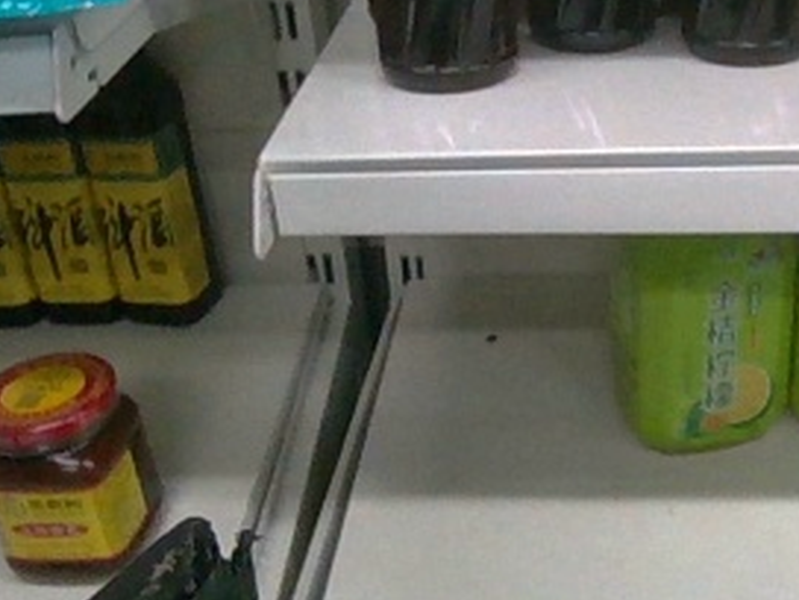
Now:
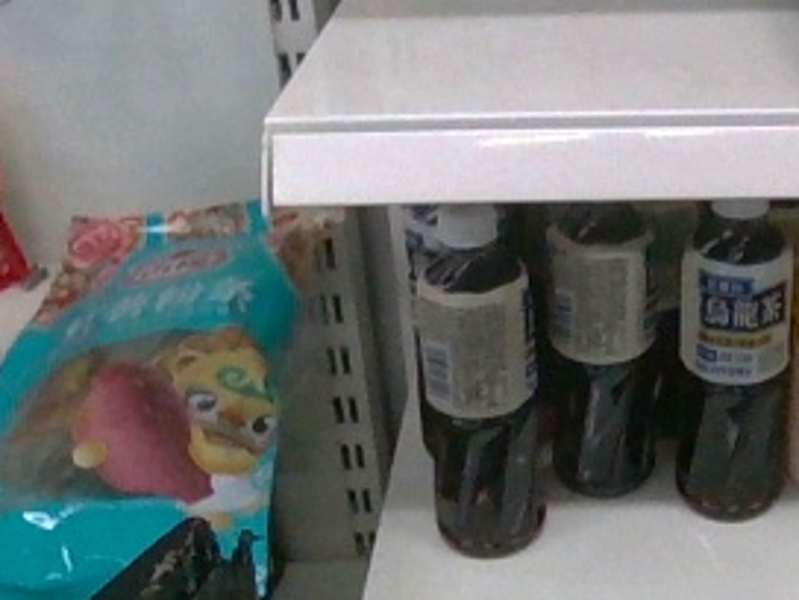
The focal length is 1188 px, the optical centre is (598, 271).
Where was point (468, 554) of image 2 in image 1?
[415, 87]
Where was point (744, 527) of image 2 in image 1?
[766, 72]
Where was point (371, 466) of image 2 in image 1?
hidden
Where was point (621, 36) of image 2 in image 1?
out of view
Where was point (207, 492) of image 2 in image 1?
out of view
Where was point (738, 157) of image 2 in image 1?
out of view
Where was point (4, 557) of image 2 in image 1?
out of view
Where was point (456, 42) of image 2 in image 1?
out of view
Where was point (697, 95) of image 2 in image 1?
out of view
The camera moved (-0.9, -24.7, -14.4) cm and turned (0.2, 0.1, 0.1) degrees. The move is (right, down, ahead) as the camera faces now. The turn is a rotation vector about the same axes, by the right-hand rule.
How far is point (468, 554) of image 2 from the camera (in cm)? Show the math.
Match in image 1: (415, 87)
Lens distortion: small
Corrected for the turn = (415, 87) rotated by (-0.2, -0.1, -0.1) degrees = (413, 92)
Disparity in y = 92 - 554 = -462 px
Pixels from centre = 92 - 271 = -179 px
Depth = (focal length * move down - pixels from centre * move ahead) / disparity = (1188 * (-24.7) - (-179) * (-14.4)) / (-462) = (-29343.6 - 2577.6) / (-462) = -31921.2 / (-462) = 69.1 cm
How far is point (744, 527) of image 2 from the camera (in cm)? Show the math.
Match in image 1: (766, 72)
Lens distortion: small
Corrected for the turn = (766, 72) rotated by (-0.2, -0.1, -0.1) degrees = (763, 76)
Disparity in y = 76 - 527 = -451 px
Pixels from centre = 76 - 271 = -195 px
Depth = (focal length * move down - pixels from centre * move ahead) / disparity = (1188 * (-24.7) - (-195) * (-14.4)) / (-451) = (-29343.6 - 2808) / (-451) = -32151.6 / (-451) = 71.3 cm
